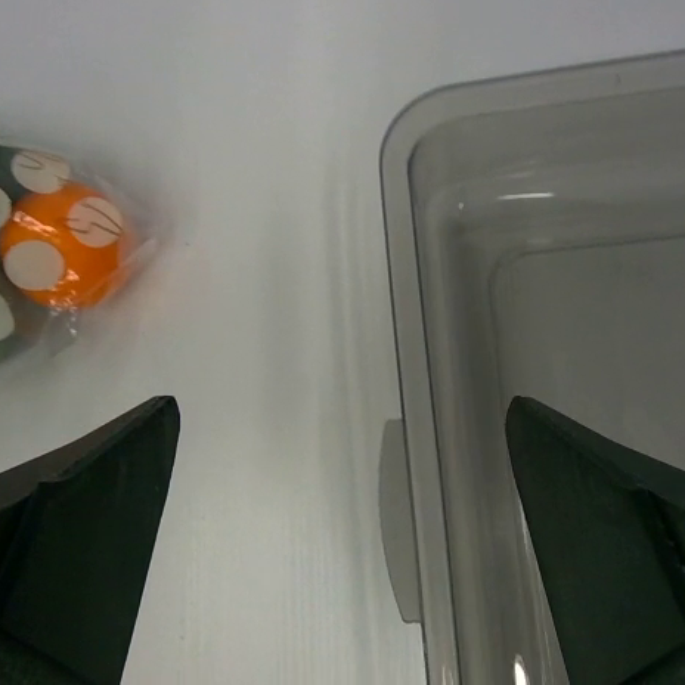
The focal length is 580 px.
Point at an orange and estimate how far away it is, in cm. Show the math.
Pixel: (64, 238)
Edge pixels: (4, 268), (125, 229)
Size in pixels = √((125 − 4)² + (268 − 229)²) = 127 px
Real size ≈ 7.0 cm
Depth = focal length × real size / size in pixels = 580 × 7.0 / 127 = 32.0 cm
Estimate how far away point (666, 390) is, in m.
0.338
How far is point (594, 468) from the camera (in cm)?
9.8
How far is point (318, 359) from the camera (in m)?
0.368
